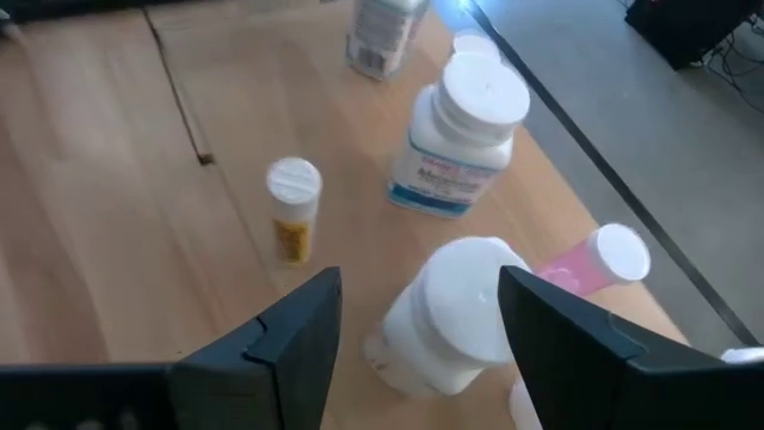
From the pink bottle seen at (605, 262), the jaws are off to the left as seen in the photo.
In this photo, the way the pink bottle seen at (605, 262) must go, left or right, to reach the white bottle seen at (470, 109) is left.
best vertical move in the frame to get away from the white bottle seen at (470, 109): down
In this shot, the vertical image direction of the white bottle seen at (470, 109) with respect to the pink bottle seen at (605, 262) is up.
